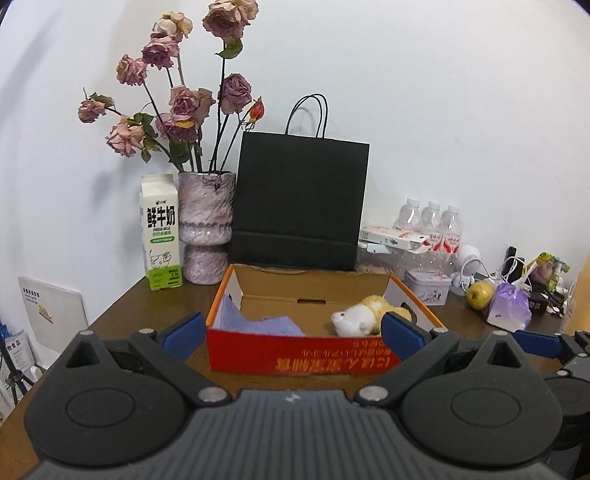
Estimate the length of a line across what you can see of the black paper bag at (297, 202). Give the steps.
Real size: about 25.2 cm
Edge pixels: (234, 194), (362, 211)
Size in the image = sqrt((362 - 234)^2 + (211 - 194)^2) = 129 px
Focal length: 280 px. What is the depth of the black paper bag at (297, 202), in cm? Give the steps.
Distance from the camera = focal length * real size / size in the image = 280 * 25.2 / 129 = 54.7 cm
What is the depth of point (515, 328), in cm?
43.1
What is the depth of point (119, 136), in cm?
37.0
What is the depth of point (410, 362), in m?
0.073
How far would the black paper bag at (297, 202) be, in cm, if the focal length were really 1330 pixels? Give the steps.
Distance from the camera = focal length * real size / size in the image = 1330 * 25.2 / 129 = 259.8 cm
